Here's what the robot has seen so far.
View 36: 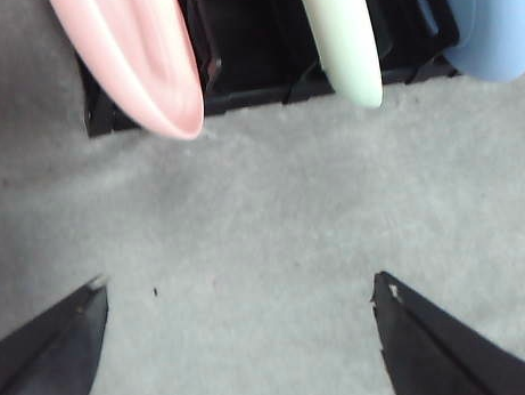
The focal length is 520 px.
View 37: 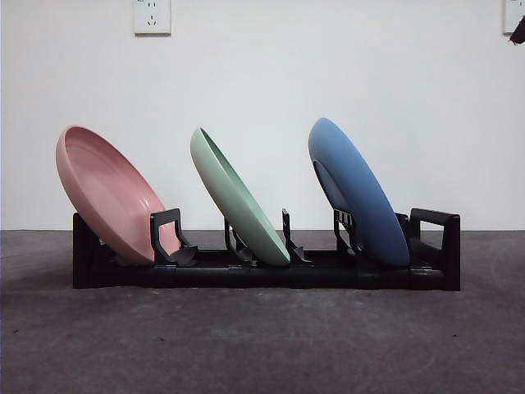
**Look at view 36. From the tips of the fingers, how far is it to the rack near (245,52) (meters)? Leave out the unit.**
0.325

